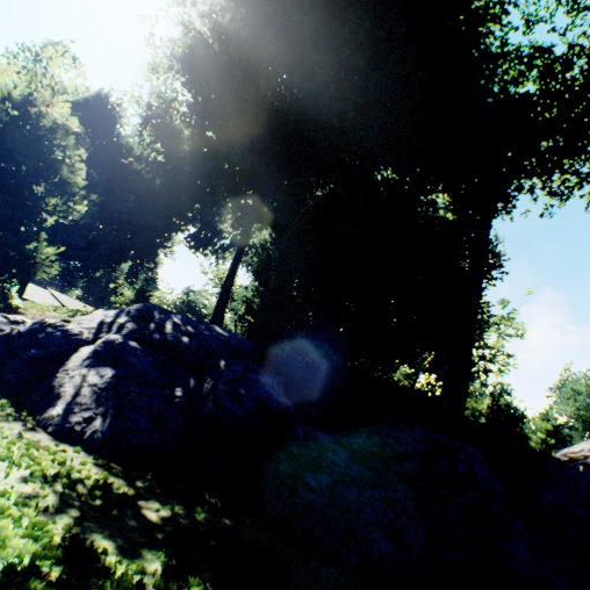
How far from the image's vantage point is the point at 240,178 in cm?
2482

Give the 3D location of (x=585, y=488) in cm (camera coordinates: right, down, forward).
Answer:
(626, 418, 870)

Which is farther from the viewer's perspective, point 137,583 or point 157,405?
point 157,405

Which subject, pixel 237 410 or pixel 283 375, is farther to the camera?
pixel 283 375

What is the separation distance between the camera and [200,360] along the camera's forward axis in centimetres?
846

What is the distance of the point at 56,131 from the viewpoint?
5.01 meters

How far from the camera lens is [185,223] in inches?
1184

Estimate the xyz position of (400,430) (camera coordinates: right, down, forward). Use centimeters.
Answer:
(208, 271, 775)

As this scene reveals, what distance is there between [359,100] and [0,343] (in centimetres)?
1848

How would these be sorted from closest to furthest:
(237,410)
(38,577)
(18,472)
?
(38,577) → (18,472) → (237,410)

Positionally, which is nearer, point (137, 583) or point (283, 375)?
point (137, 583)

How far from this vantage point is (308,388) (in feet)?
28.4

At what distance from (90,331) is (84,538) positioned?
6.47m

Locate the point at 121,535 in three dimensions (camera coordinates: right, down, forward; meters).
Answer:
(-1.75, 2.40, 3.65)

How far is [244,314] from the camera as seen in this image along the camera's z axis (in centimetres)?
3950

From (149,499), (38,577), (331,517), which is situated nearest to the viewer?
(38,577)

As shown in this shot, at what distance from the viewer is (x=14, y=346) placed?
7.99 m

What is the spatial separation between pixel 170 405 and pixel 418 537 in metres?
4.64

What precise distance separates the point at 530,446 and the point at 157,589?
1099 centimetres

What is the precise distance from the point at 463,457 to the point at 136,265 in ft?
139

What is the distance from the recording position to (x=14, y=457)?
4.49 m

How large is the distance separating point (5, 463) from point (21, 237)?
2.79 meters

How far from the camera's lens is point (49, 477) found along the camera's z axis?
429cm
